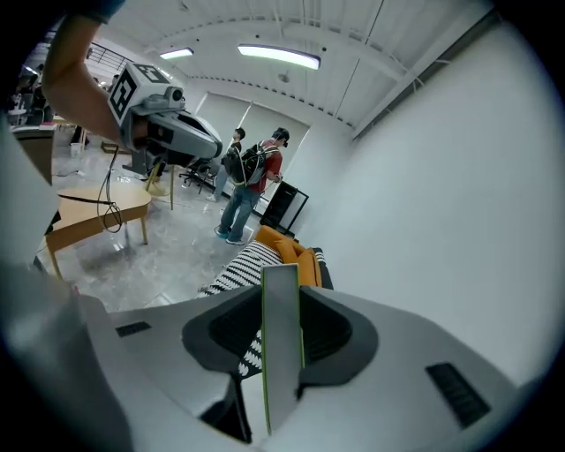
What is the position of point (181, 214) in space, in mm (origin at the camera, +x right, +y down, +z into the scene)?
(-1428, -127, 1605)

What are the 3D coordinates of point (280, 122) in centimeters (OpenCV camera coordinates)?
(-6.7, -239.3, 271.8)

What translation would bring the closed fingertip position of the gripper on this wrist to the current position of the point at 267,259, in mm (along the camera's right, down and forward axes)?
(-134, 263, 1032)

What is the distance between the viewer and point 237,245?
173.6 centimetres

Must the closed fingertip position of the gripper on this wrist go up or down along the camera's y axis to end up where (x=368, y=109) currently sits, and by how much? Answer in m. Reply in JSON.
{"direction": "up", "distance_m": 1.944}

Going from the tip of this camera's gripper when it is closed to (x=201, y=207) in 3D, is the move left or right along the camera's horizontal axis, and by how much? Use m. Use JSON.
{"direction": "left", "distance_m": 1.405}

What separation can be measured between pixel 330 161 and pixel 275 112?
1.788 meters

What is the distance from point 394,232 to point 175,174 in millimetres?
3999

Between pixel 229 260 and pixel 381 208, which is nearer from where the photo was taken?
pixel 381 208

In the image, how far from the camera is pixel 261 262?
1.054m

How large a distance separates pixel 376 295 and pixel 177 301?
1.232 metres

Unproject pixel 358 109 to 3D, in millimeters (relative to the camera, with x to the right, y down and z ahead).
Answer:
(1330, -1990, 1728)

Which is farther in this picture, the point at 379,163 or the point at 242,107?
the point at 242,107

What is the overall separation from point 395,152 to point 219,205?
2.814 metres

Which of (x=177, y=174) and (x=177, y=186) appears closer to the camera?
(x=177, y=186)

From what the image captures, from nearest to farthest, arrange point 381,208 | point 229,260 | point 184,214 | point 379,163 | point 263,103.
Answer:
point 381,208
point 379,163
point 229,260
point 184,214
point 263,103

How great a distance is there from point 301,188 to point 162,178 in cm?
293.6

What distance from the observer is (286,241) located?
132.1 centimetres

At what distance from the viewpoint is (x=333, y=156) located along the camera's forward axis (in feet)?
8.617

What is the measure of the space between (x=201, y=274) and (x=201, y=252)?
30.4cm

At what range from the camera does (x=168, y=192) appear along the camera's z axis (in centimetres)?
137.5

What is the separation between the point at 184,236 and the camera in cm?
131.3

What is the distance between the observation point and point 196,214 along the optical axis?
181.1 cm

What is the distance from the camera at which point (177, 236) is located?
1.246m

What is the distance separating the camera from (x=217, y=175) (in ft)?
7.692

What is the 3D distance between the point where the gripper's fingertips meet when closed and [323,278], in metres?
0.858

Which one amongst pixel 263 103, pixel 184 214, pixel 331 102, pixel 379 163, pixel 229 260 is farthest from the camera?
pixel 263 103
